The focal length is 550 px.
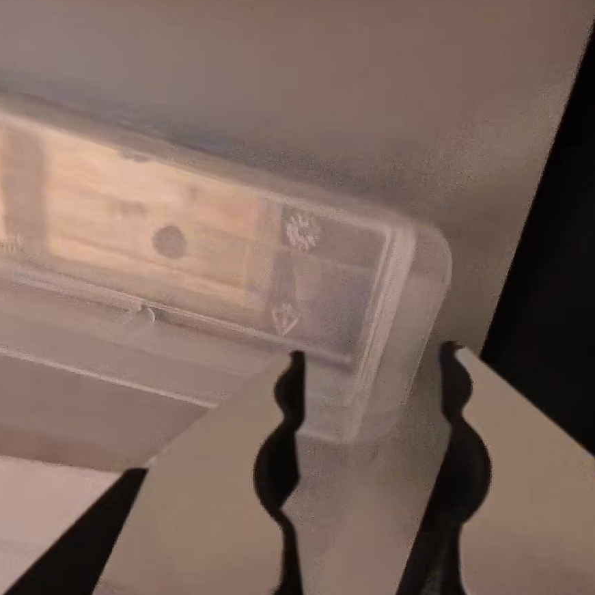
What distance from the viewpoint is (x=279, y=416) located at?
0.342 feet

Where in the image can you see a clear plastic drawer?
(116, 224)

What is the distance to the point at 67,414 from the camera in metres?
0.19

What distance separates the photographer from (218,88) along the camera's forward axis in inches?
6.63

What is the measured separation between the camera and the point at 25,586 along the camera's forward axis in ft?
0.24

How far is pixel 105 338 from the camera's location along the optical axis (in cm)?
18.4

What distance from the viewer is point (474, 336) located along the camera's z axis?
16.7cm

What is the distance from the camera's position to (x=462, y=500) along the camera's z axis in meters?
0.18
